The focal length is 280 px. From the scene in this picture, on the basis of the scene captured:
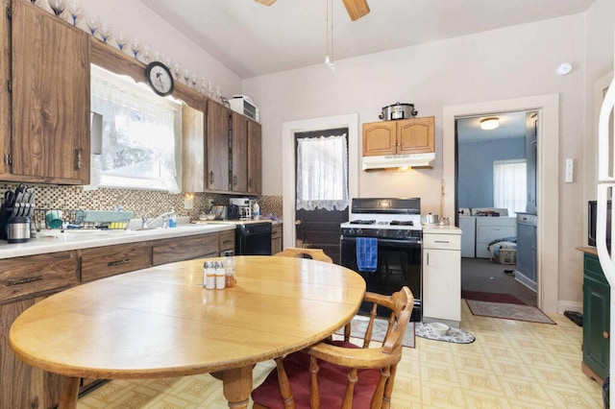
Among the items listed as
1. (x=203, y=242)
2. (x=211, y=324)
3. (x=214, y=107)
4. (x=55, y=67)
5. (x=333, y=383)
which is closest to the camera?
(x=211, y=324)

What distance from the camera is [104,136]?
241 centimetres

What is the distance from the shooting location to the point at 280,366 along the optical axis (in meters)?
0.86

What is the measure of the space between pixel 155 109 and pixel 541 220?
13.7 ft

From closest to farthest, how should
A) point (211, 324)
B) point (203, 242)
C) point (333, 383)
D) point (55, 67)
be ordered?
point (211, 324) → point (333, 383) → point (55, 67) → point (203, 242)

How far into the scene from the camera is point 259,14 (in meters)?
2.83

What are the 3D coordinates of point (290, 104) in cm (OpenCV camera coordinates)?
(-24, -141, 400)

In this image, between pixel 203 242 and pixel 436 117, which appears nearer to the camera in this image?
pixel 203 242

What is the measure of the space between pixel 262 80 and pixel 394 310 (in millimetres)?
3944

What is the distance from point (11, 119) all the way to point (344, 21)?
281cm

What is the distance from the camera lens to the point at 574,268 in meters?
2.91

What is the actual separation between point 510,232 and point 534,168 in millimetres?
2344

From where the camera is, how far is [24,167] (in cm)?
163

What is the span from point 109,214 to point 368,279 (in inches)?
94.3

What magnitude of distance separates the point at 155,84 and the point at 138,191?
3.23ft

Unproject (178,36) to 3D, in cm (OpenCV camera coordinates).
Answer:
(-141, -182, 309)

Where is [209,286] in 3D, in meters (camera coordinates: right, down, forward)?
(-0.40, 0.34, 1.17)

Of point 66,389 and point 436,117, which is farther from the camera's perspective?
point 436,117

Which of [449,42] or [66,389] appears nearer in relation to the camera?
[66,389]

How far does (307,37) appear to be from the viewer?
323cm

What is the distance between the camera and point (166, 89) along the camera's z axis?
8.71ft

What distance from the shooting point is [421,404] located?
5.29 ft

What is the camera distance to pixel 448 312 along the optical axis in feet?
8.61
